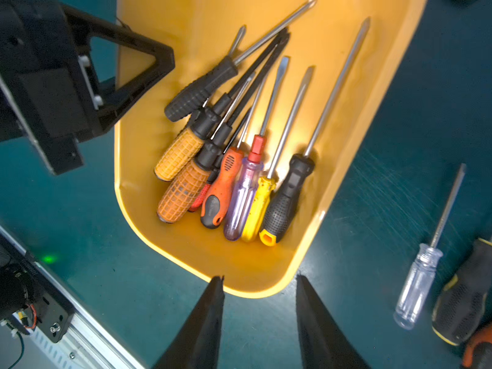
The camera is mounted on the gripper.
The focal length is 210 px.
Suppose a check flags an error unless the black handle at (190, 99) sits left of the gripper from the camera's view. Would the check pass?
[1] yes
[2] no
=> [1]
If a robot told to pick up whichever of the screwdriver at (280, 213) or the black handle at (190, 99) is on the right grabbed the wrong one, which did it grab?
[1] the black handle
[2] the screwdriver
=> [1]
